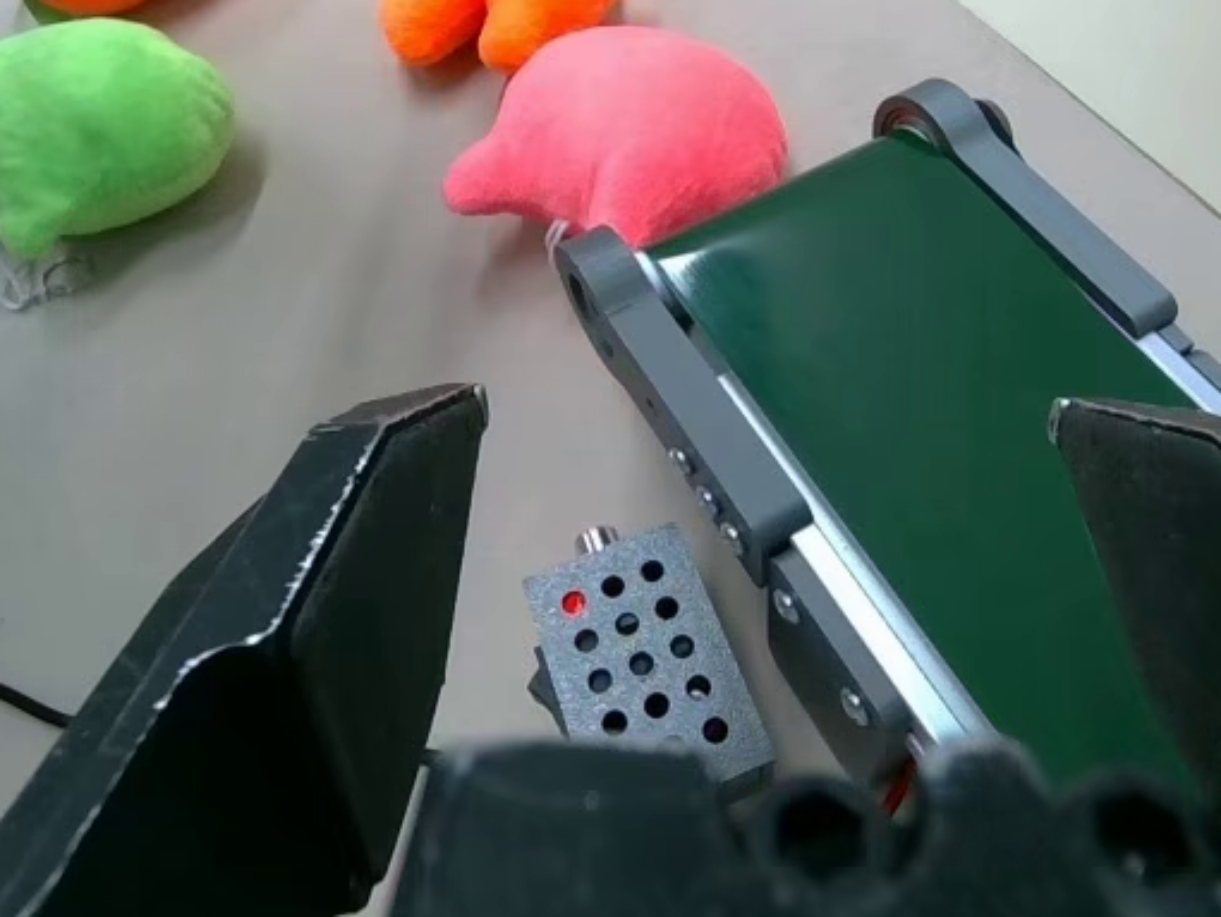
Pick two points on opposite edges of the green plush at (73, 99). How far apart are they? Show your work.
Actual size: about 7.2 cm
Edge pixels: (46, 27), (121, 227)
Apparent size = sqrt((121 - 46)^2 + (227 - 27)^2) = 214 px
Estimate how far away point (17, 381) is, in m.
0.287
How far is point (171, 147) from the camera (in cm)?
30.0
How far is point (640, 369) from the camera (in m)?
0.207
